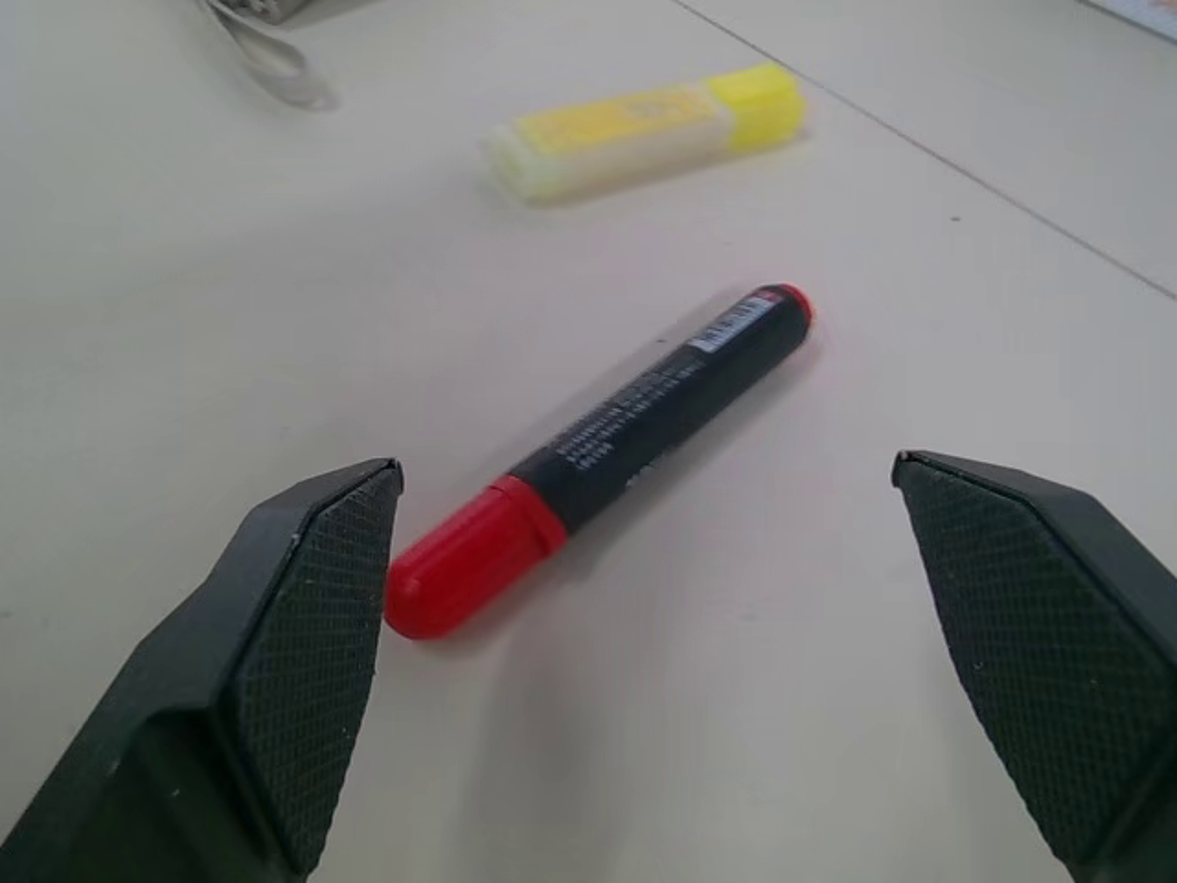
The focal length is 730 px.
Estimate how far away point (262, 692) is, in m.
0.060
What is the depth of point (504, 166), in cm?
21.8
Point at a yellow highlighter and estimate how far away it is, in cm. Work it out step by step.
Location: (565, 151)
Endpoints: (637, 94), (656, 171)
Size in pixels = √((656 - 637)² + (171 - 94)²) = 79 px
Real size ≈ 2.5 cm
Depth = focal length × real size / size in pixels = 730 × 2.5 / 79 = 23.1 cm
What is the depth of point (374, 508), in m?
0.092
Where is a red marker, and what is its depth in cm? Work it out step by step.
Location: (525, 516)
Endpoints: (571, 427), (621, 492)
Size in pixels = √((621 - 571)² + (492 - 427)²) = 82 px
Real size ≈ 1.7 cm
Depth = focal length × real size / size in pixels = 730 × 1.7 / 82 = 15.1 cm
